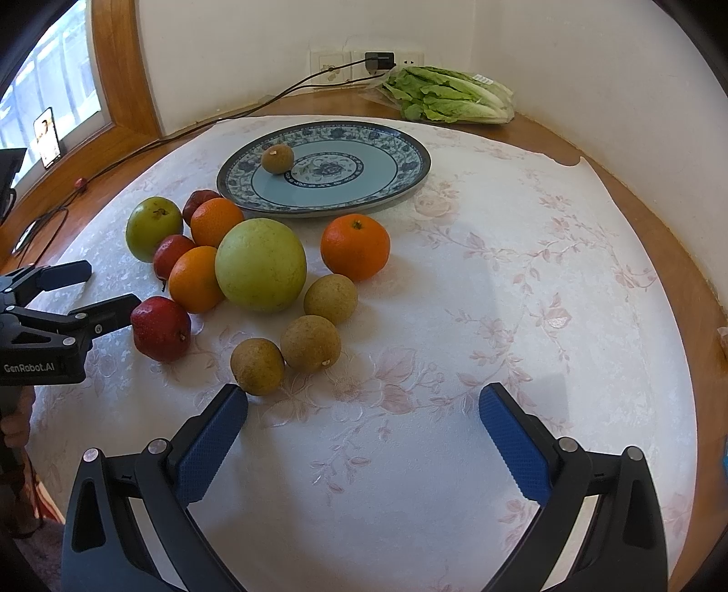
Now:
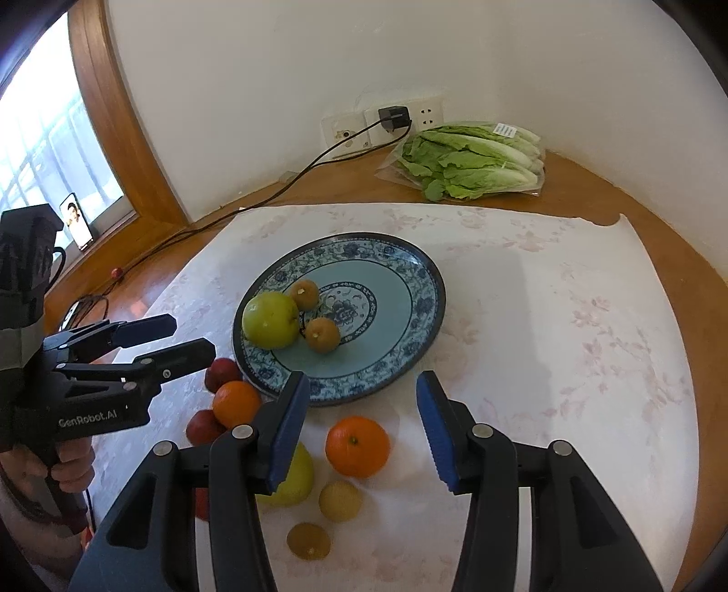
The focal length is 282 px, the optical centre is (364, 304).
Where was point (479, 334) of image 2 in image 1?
[459, 194]
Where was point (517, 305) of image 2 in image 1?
[490, 183]
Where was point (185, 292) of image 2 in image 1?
[161, 173]
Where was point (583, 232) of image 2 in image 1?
[546, 161]
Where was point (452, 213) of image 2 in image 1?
[428, 128]
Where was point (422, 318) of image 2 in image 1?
[407, 172]
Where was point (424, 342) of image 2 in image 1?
[412, 183]
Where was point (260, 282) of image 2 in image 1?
[246, 149]
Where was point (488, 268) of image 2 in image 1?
[462, 160]
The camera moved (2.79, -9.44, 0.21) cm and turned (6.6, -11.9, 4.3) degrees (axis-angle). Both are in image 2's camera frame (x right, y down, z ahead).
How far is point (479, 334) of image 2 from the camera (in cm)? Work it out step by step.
In image 1: (459, 194)
Lens distortion: too large to triangulate
Depth ≈ 19.2 cm
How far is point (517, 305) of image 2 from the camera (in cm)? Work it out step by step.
In image 1: (490, 183)
Lens distortion: too large to triangulate
Depth ≈ 20.0 cm
